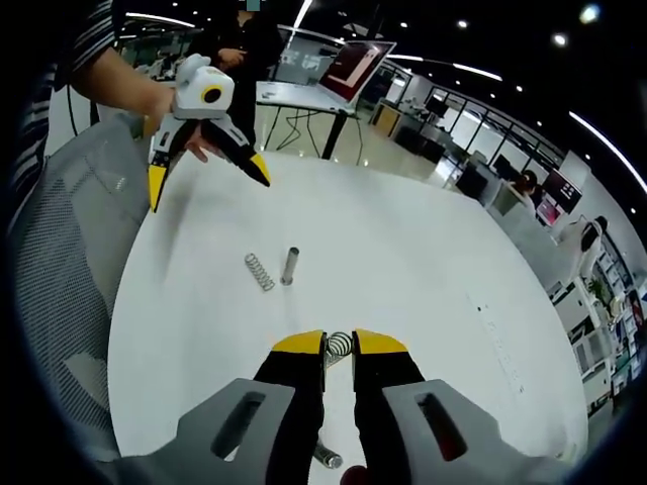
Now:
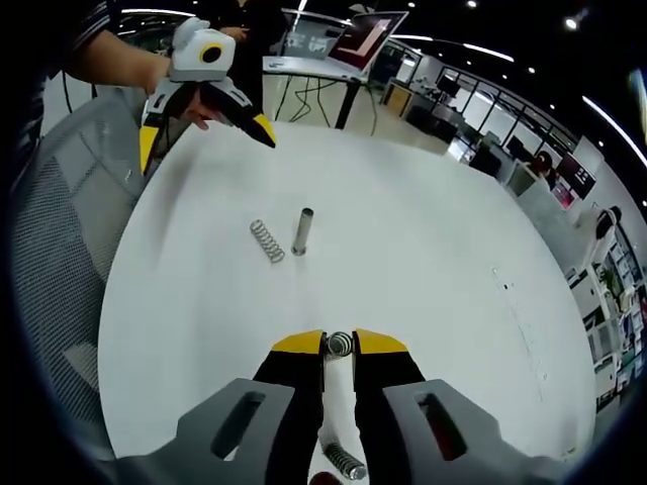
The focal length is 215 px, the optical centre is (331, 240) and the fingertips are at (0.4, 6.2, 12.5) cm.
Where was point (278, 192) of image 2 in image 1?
[270, 227]
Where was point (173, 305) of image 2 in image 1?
[177, 326]
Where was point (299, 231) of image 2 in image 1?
[287, 265]
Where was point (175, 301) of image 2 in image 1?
[179, 323]
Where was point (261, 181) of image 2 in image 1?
[254, 215]
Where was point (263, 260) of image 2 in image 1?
[256, 289]
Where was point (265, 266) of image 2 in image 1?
[257, 293]
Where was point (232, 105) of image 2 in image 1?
[230, 144]
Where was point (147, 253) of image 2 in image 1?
[152, 278]
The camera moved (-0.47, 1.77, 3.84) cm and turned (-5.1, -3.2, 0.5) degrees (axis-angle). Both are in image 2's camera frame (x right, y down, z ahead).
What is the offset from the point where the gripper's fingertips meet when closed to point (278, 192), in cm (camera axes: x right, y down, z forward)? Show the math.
Same point in image 1: (270, 227)
Lens distortion: too large to triangulate
Estimated depth ~ 28.8 cm
Right of the camera ~ -7.4 cm
Down from the camera ~ -6.8 cm
From the fingertips = (right, down, depth) - fingertips = (-7.4, -6.8, 28.8) - (0.4, 6.2, 12.5) = (-7.8, -13.0, 16.3) cm
Would the fingertips close on that exact spot? no
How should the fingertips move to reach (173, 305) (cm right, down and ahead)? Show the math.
Same point in image 1: (177, 326)
Lens distortion: too large to triangulate
Estimated depth ~ 15.1 cm
Right of the camera ~ -14.6 cm
Down from the camera ~ 6.0 cm
From the fingertips = (right, down, depth) - fingertips = (-14.6, 6.0, 15.1) - (0.4, 6.2, 12.5) = (-15.0, -0.2, 2.6) cm
Would the fingertips close on that exact spot? no
